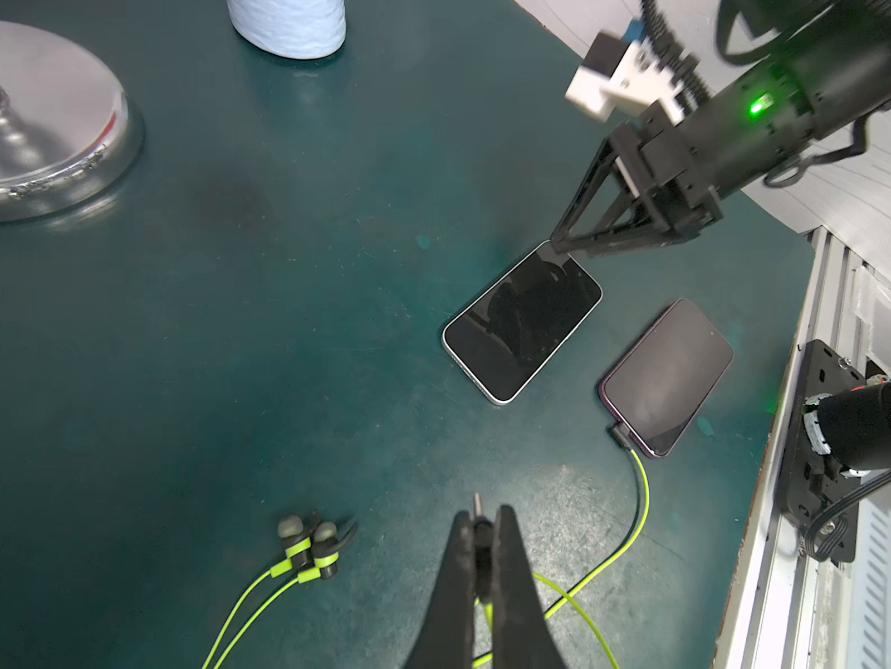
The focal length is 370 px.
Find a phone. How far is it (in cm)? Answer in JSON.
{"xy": [503, 338], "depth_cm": 29.6}
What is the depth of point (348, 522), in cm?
21.9
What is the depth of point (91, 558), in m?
0.182
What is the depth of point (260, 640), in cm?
18.7
